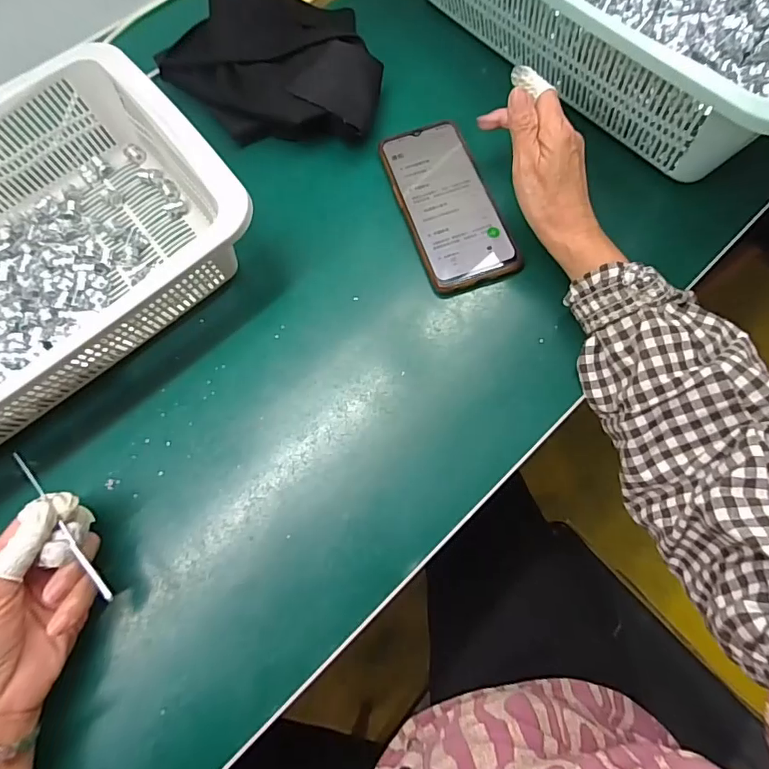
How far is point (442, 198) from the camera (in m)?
0.42
